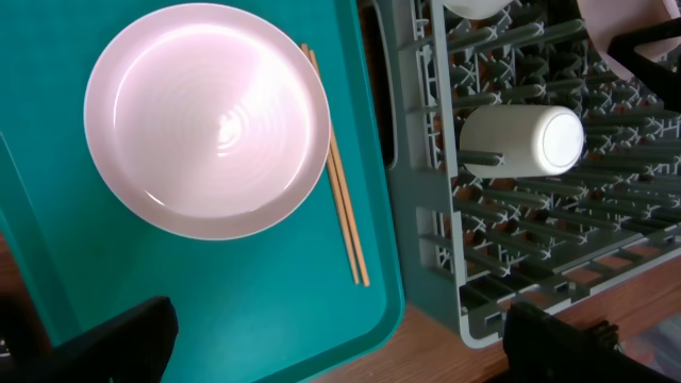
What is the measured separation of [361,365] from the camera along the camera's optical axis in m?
0.38

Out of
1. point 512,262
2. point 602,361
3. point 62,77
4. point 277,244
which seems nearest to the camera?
point 602,361

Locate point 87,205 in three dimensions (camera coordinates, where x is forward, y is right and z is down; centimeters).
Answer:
(27.0, -20.0, 1.0)

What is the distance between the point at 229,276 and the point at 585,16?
39.8cm

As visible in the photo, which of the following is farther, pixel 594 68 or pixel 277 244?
pixel 594 68

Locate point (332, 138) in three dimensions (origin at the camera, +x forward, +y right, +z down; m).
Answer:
(0.330, -0.009, -0.052)

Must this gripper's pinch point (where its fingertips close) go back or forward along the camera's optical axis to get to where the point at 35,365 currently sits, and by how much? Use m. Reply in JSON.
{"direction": "back", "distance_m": 0.037}

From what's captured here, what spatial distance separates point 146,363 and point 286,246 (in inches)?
9.87

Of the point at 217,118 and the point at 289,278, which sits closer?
the point at 217,118

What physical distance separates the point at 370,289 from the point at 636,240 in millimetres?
344

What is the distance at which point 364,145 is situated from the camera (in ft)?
1.12

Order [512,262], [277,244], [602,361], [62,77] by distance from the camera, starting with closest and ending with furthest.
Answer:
[602,361], [62,77], [277,244], [512,262]

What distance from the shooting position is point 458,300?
0.30m

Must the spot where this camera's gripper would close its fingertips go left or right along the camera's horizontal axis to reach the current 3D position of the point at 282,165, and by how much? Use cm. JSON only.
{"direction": "left", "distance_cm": 5.3}

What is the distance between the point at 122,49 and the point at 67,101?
0.06 m

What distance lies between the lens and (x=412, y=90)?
0.29 metres

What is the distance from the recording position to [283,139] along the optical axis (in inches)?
12.29

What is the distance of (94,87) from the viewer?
0.24 meters

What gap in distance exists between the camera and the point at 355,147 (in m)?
0.34

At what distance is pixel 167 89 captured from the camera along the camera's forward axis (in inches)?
10.74

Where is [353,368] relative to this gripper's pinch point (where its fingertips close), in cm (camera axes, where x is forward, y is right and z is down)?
(28.5, 1.4, 16.0)

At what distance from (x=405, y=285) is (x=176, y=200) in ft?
0.80

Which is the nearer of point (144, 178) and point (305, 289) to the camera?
point (144, 178)

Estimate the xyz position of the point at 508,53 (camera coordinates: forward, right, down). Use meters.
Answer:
(0.377, 0.183, -0.153)

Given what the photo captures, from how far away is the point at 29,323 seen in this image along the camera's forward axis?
26.8 cm

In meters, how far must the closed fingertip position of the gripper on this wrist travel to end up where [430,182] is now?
0.22

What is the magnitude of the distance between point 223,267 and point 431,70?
0.25 m
